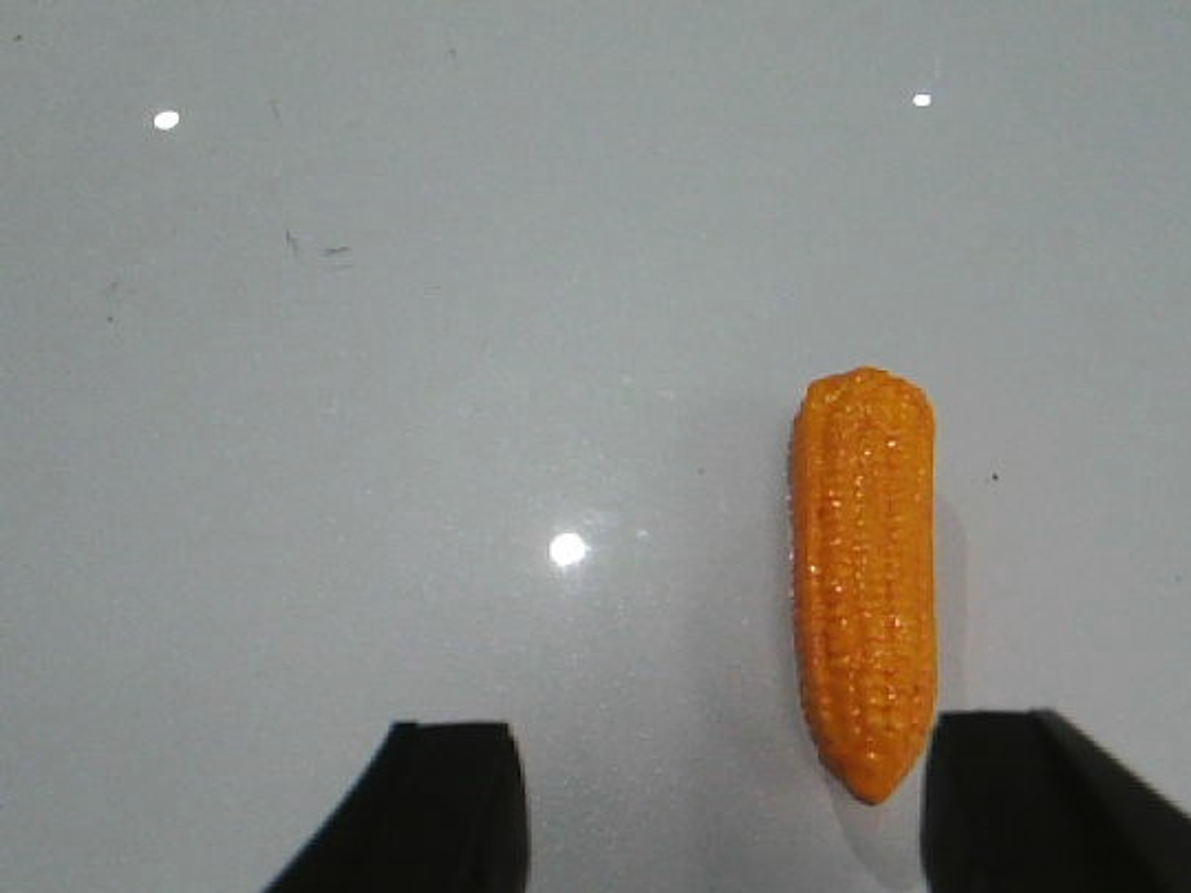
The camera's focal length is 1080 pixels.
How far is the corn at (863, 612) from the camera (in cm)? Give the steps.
Real size ≈ 13.2 cm
Edge pixels: (861, 369), (866, 801)
Size in the image = √((866 − 861)² + (801 − 369)²) = 432 px
Depth = focal length × real size / size in the image = 1080 × 13.2 / 432 = 33.0 cm
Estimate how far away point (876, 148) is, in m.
0.46
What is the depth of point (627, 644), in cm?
33.9
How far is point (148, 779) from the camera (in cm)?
32.5
